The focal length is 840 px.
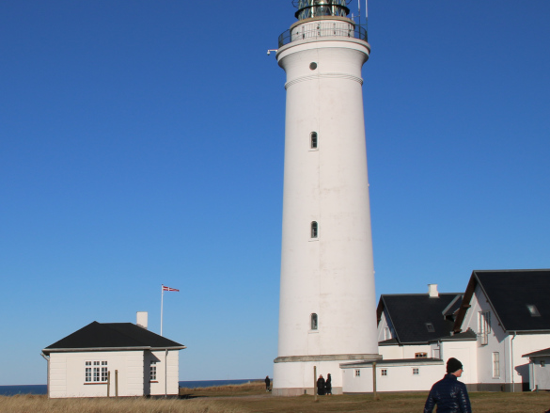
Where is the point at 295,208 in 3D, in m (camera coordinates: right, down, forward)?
(0.96, 0.09, 39.51)

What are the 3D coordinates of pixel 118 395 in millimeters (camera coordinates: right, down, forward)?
(-7659, 9285, 40485)

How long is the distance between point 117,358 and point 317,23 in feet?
62.6

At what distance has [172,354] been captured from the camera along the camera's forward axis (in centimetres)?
4371

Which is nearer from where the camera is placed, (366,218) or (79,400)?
(79,400)

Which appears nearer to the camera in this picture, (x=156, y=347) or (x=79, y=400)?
(x=79, y=400)

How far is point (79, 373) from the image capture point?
40717 mm

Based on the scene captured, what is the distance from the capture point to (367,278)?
39092 millimetres

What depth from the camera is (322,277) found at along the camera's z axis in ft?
127

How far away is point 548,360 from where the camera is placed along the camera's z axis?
3817cm

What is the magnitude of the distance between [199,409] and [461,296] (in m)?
30.3

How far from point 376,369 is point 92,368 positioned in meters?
13.9

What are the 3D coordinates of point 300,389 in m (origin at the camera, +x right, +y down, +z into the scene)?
(1.18, 8.54, 38.91)

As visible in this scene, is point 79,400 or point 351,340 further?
point 351,340

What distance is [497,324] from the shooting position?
41838 millimetres

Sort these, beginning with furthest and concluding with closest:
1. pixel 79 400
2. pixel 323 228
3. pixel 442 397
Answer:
1. pixel 323 228
2. pixel 79 400
3. pixel 442 397

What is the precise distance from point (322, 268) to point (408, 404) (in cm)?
1033

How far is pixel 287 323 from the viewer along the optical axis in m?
39.4

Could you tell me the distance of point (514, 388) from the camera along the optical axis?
40.0 metres

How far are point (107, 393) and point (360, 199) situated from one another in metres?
14.6

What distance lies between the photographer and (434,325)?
51557 mm

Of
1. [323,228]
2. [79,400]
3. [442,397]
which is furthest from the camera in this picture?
[323,228]

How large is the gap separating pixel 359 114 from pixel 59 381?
19550 millimetres
